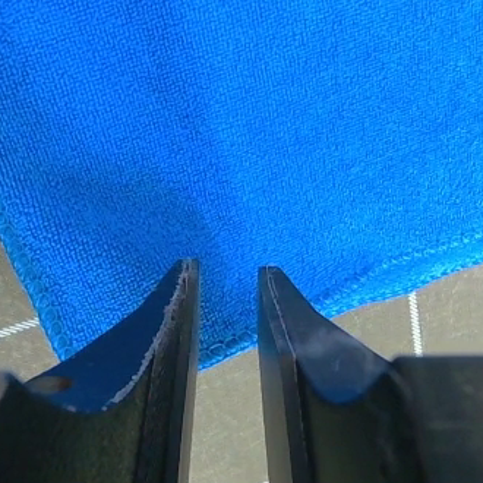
| gripper tip distance to the blue cloth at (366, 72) | 0.07 meters |
